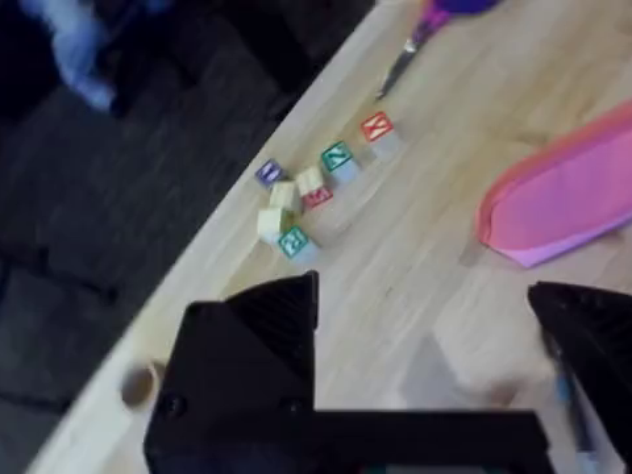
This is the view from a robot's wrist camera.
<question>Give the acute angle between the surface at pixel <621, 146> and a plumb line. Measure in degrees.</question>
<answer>44 deg</answer>
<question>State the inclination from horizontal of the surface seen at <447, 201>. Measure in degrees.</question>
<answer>0 deg</answer>
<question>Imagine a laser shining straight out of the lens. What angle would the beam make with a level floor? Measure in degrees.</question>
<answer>56 deg</answer>
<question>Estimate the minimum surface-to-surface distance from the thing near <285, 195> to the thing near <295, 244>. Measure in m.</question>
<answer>0.029 m</answer>
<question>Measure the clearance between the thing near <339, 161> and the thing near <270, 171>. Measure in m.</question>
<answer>0.052 m</answer>
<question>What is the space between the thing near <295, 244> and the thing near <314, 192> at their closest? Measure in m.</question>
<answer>0.037 m</answer>
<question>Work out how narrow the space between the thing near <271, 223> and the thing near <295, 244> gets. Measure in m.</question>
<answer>0.010 m</answer>
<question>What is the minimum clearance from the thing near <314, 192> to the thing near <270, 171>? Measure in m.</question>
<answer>0.026 m</answer>
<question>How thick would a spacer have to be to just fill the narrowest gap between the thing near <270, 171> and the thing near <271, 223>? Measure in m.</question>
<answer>0.029 m</answer>
